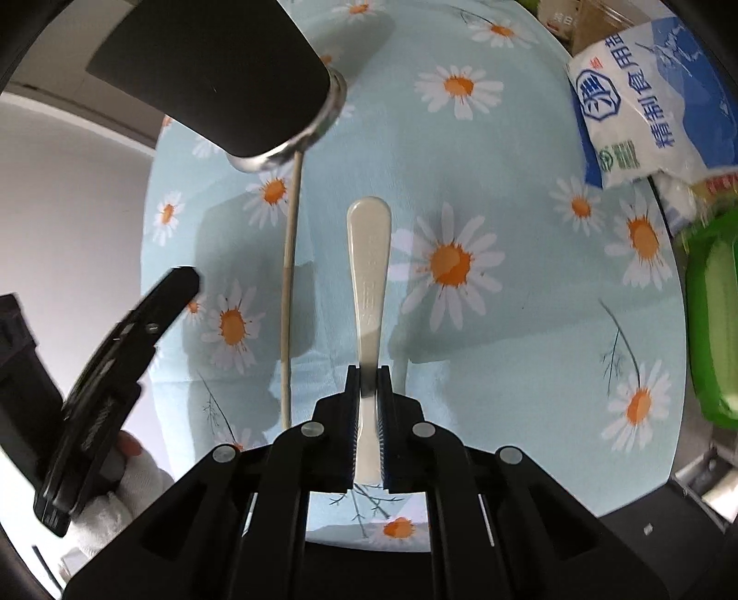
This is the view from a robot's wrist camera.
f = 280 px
Query: What is the direct line distance between point [536, 143] and the cream spoon @ [369, 296]?
Result: Around 5.7 inches.
Query: What is the direct line distance between point [352, 213] and point [408, 384]?
Result: Around 3.9 inches.
Query: What is the direct line distance between point [399, 483] and point [301, 148]?
Result: Around 8.1 inches.
Query: What is the direct line distance between point [523, 352] and point [373, 67]?
Result: Around 9.1 inches.
Query: Guess how far point [408, 384] is from the lens.
Result: Around 6.0 inches.
Query: Need to know the nearer one: point [373, 67] or point [399, 483].
Result: Point [399, 483].
